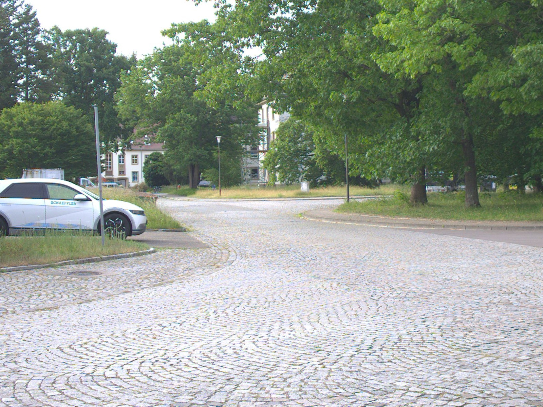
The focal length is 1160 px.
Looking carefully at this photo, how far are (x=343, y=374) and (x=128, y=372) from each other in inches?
66.1

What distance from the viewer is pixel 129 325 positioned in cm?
1241

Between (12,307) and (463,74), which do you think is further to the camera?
(463,74)

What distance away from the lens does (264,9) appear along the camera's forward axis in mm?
41654

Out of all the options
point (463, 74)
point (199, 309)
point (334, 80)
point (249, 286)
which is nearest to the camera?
point (199, 309)

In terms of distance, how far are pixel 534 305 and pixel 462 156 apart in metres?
26.4

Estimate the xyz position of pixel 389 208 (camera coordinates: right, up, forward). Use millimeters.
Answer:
(4887, -210, 48211)

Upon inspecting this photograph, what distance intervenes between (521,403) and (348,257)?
14883mm

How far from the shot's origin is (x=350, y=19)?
3917cm

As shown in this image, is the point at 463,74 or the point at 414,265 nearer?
the point at 414,265

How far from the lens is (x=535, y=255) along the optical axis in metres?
21.7

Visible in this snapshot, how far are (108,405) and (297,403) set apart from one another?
1289 millimetres

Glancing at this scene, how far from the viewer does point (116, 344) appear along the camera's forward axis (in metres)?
10.7

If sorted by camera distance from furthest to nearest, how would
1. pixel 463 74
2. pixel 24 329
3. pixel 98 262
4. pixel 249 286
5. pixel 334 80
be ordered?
pixel 334 80 > pixel 463 74 > pixel 98 262 > pixel 249 286 > pixel 24 329

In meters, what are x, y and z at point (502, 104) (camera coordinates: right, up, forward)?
(8.58, 3.66, 43.35)

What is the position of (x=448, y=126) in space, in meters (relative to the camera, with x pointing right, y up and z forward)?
(6.14, 2.64, 40.34)

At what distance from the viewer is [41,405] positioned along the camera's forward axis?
7.84 m

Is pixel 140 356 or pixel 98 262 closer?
pixel 140 356

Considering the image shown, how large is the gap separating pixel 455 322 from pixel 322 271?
7.58 meters

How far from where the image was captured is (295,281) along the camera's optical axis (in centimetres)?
1755

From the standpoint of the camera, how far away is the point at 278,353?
32.9 ft

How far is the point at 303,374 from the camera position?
8948 mm

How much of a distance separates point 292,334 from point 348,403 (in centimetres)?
332
